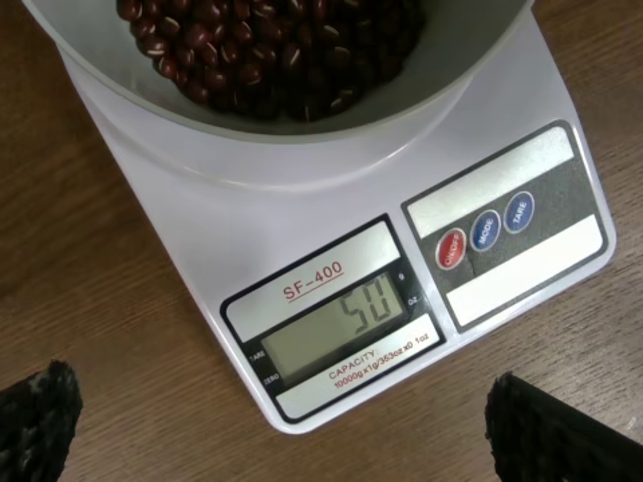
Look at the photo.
Input: Let me know how far beyond the spot at (197, 161) the spot at (543, 326) sits along the viewing direction.
Options: 5.9 cm | 3.2 cm
Output: 5.9 cm
Input: Give an estimate of the distance between the spot at (541, 54) and the spot at (197, 161).
Options: 26.8 cm | 12.7 cm
Output: 12.7 cm
Input: The spot at (541, 54) is how far from the camera?
Options: 16.0 cm | 8.1 cm
Output: 16.0 cm
Input: Calculate the distance from the spot at (316, 200) to the spot at (454, 185).
Options: 5.0 cm | 2.7 cm
Output: 5.0 cm
